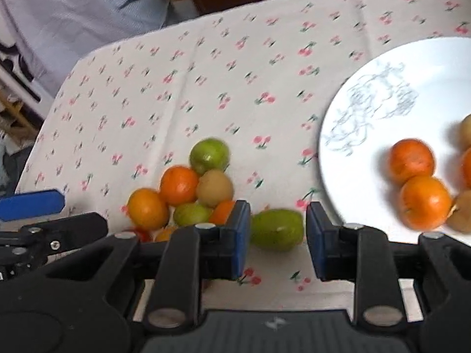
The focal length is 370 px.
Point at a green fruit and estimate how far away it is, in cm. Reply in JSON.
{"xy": [276, 230], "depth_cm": 22.4}
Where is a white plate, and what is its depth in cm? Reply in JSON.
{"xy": [451, 87], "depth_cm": 26.9}
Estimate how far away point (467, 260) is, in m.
0.074
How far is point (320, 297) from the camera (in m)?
0.205
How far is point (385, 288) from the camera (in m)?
0.066
